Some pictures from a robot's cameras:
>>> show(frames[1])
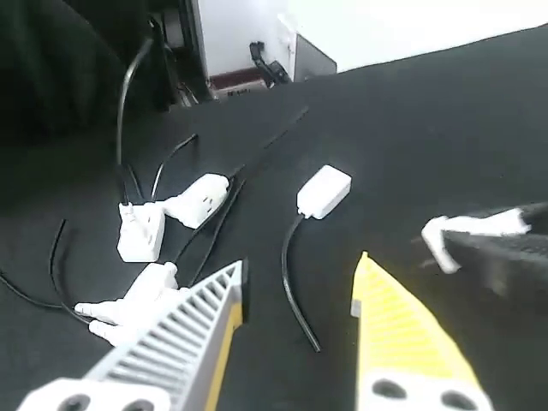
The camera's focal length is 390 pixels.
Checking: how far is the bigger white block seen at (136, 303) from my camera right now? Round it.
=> About 26 cm.
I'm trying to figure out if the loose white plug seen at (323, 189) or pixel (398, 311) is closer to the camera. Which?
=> Pixel (398, 311).
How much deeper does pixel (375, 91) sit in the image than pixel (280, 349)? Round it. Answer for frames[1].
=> About 18 cm.
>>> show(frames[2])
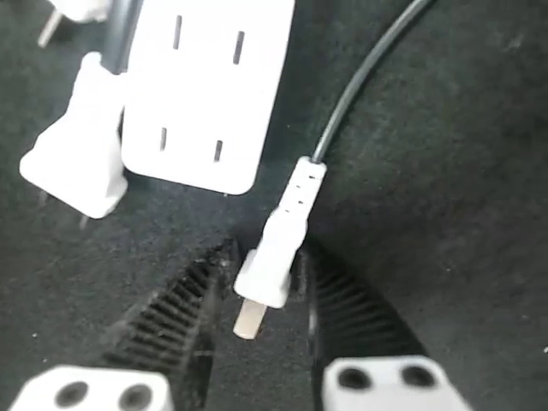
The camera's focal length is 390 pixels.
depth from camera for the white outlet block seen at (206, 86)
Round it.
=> About 8 cm.
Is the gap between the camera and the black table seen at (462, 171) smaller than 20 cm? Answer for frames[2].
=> Yes.
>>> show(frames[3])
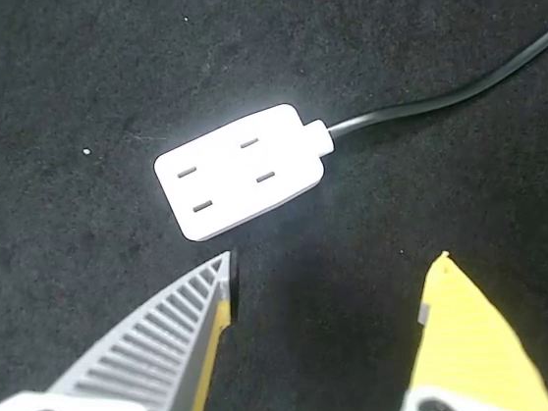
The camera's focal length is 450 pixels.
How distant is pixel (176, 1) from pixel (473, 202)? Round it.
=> About 13 cm.
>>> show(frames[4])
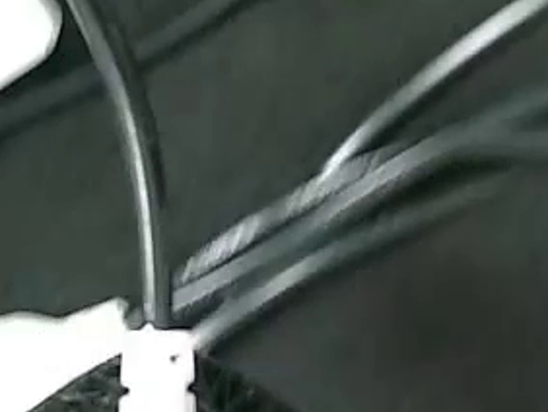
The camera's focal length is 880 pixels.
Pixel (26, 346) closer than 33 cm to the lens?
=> Yes.
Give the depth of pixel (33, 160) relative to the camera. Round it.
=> About 18 cm.
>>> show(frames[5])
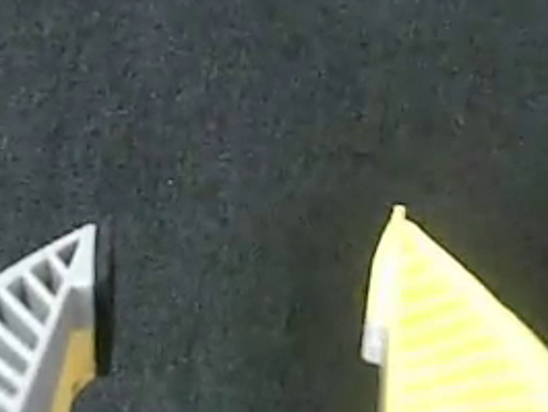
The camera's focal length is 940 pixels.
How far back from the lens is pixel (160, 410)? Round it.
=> About 19 cm.
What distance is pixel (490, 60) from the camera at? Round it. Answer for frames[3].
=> About 16 cm.
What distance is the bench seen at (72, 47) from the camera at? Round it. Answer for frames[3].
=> About 16 cm.
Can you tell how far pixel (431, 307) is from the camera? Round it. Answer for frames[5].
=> About 11 cm.
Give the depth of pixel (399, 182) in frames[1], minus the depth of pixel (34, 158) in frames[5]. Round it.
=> 16 cm.
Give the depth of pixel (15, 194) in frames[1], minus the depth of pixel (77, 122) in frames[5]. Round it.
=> 15 cm.
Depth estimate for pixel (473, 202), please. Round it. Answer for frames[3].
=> About 16 cm.
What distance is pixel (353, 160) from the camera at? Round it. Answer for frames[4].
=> About 18 cm.
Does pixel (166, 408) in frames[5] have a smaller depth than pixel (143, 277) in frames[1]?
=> Yes.
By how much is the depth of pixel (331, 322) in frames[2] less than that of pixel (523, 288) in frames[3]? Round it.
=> 7 cm.
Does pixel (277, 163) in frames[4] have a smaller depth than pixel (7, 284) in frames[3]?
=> No.
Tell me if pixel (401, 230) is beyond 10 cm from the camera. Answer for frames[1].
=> Yes.
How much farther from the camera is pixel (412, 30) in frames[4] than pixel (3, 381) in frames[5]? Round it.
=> 8 cm.
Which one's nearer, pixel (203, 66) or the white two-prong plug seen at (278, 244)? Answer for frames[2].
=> Pixel (203, 66).
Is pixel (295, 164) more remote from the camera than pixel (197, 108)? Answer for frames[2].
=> Yes.
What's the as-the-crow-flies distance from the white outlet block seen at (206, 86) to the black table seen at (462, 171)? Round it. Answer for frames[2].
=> About 7 cm.
